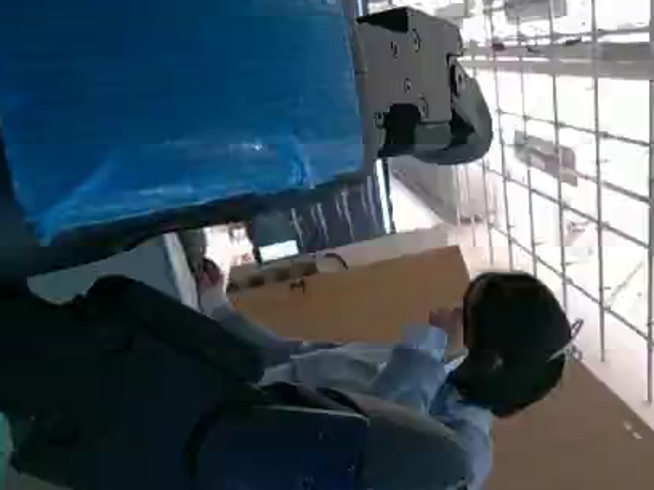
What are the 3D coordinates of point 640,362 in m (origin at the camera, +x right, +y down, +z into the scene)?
(1.934, 0.723, 3.680)

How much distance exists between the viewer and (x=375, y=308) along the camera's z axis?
143.64 inches

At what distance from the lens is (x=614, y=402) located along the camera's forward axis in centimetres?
308.2

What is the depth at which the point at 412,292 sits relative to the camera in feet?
12.483

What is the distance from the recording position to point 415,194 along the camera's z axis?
5044mm

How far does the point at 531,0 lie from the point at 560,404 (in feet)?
8.978

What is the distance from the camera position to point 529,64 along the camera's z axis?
14.519 ft

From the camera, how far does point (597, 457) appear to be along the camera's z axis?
8.925 feet

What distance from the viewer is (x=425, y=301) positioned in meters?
3.771

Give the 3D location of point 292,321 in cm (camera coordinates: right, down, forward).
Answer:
(-18.7, 43.0, 352.2)

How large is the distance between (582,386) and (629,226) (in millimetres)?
1071

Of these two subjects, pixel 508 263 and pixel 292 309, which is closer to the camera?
pixel 292 309

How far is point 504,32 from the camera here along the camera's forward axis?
184.16 inches

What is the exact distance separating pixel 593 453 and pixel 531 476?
1.085 feet

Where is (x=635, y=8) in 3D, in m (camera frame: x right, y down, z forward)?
(1.644, -1.258, 3.324)

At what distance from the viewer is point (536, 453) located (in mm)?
2807

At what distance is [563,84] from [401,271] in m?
1.656

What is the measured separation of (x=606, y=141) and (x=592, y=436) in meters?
1.867

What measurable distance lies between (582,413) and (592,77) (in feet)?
6.679
